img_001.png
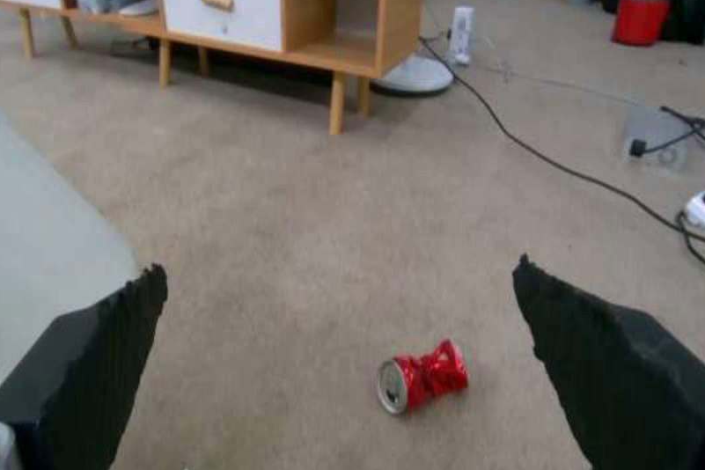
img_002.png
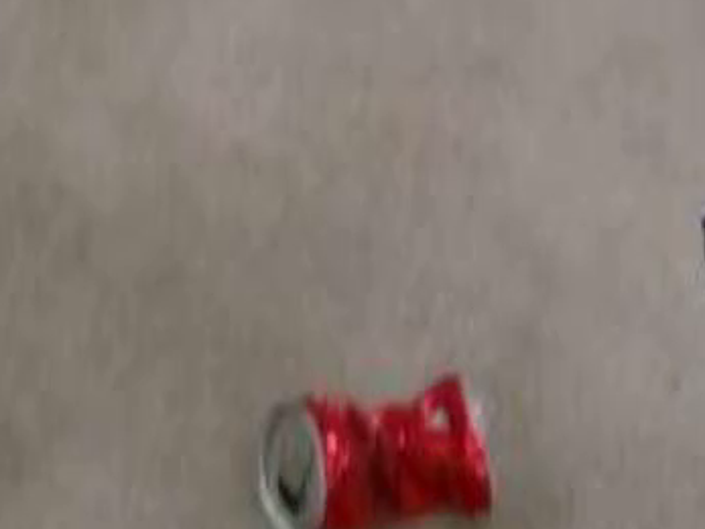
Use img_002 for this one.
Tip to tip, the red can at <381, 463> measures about 11.6 cm.
